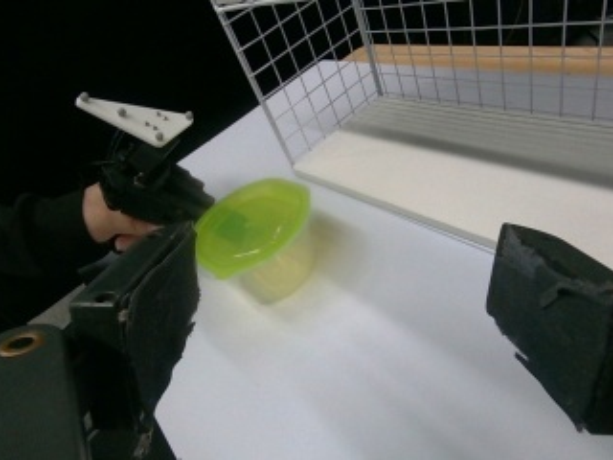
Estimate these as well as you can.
Prompt: Roughly how far is the spot at [317, 359] from the spot at [408, 196] in the actual scene? (Unit: inches) Answer in a sentence.
Response: A straight line from the spot at [317, 359] to the spot at [408, 196] would be 6.3 in long.

Prompt: I want the depth gap: how far behind the spot at [499, 219] is the spot at [280, 184]? (Unit: inches) Answer in a sentence.
Response: The camera's distance to the spot at [280, 184] is greater than its distance to the spot at [499, 219] by 1.9 in.

Prompt: Compute the depth of the spot at [408, 196] in camera coordinates. (Unit: inches) Answer in a sentence.
Response: The camera's distance to the spot at [408, 196] comes out to 14.2 in.

